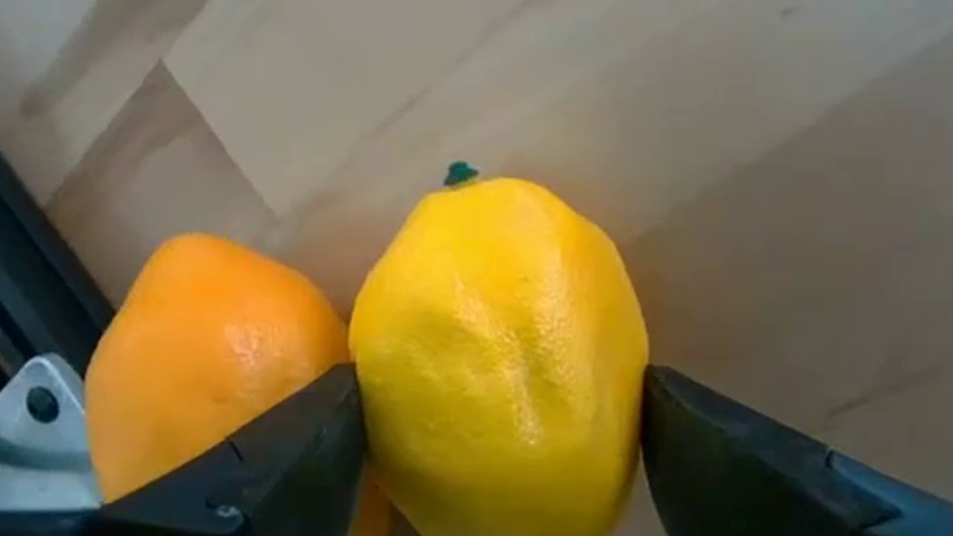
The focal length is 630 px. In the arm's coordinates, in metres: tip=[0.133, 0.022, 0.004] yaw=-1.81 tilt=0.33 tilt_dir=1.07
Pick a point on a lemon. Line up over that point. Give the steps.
Lemon: pixel (501, 343)
Spot straight below the gripper: (484, 393)
Offset right in the image: about 0.005 m
Offset up in the image: about 0.016 m
Image right, in the arm's axes = (cos(yaw), sin(yaw)) = (cos(-1.81), sin(-1.81)) = (-0.237, -0.972)
Image up, in the arm's axes = (-sin(yaw), cos(yaw)) = (0.972, -0.237)
Move = offset right * image right + offset up * image up = 0.005 * (-0.237, -0.972) + 0.016 * (0.972, -0.237) = (0.014, -0.009) m
Goal = tip + move = (0.133, 0.022) + (0.014, -0.009) = (0.147, 0.013) m
Length of the move = sqrt(0.014^2 + (-0.009)^2) = 0.017 m
Lined up already (within 0.02 m)? 0.017 < 0.02, so yes
